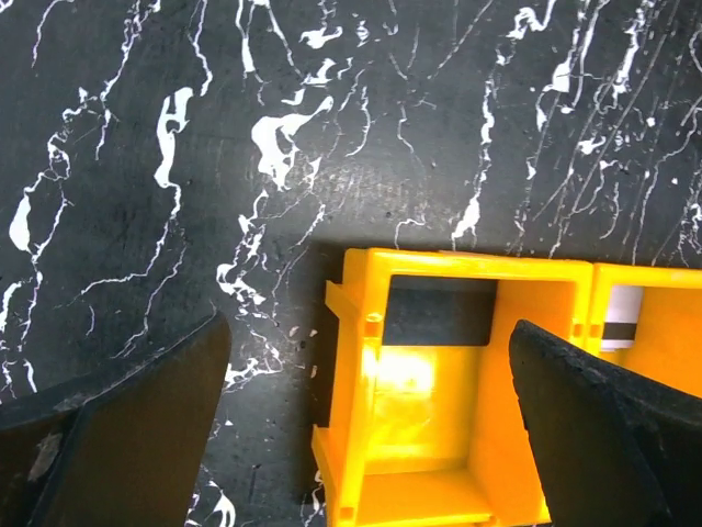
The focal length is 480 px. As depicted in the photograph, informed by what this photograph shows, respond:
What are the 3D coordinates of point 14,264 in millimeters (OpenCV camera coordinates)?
(-165, 0, 239)

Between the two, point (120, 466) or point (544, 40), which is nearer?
point (120, 466)

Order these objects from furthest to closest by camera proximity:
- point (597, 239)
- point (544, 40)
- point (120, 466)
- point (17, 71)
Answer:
1. point (597, 239)
2. point (544, 40)
3. point (17, 71)
4. point (120, 466)

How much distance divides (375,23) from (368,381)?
0.20 metres

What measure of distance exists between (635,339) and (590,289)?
0.449 feet

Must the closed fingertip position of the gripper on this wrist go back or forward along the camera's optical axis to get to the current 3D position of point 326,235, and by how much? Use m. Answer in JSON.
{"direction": "forward", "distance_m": 0.126}

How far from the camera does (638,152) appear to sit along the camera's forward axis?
32.1 centimetres

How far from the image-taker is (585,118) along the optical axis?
1.007 feet

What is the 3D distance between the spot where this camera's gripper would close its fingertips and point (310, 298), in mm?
132

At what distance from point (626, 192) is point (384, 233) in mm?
182

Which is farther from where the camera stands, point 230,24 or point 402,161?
point 402,161

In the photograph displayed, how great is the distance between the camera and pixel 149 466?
3.92 inches

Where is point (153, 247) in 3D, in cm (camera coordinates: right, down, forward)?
(-10.3, -0.8, 25.3)

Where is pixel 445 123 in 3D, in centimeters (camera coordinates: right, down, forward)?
(5.7, -8.4, 28.4)

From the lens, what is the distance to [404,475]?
0.30 m

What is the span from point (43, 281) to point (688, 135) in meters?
0.42

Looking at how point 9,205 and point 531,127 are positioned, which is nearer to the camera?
point 9,205

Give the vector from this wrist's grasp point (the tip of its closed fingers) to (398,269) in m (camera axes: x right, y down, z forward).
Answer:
(0.016, -0.017, 0.058)

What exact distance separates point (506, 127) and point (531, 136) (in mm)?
19

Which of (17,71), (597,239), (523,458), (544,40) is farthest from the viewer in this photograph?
(597,239)

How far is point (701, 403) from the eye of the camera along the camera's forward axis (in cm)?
7.9

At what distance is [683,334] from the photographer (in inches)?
11.78

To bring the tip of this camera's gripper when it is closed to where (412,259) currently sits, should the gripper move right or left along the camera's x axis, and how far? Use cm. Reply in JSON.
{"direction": "right", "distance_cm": 2.3}

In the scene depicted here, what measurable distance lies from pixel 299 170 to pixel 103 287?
12.0 cm

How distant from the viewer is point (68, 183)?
0.24 m

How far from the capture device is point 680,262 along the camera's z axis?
34.5cm

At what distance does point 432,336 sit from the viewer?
289 millimetres
